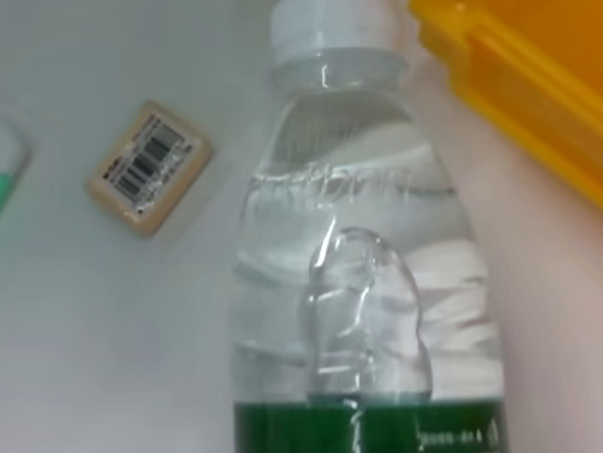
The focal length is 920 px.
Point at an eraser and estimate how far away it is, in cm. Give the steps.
Position in the image: (149, 168)
Opposite edges: (116, 213), (184, 122)
Apparent span = √((184 − 116)² + (213 − 122)²) = 114 px
Physical span ≈ 3.1 cm
Distance from the camera = focal length × physical span / apparent span = 920 × 3.1 / 114 = 25.0 cm
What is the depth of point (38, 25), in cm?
27.9
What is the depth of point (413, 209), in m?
0.190
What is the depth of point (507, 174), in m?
0.246
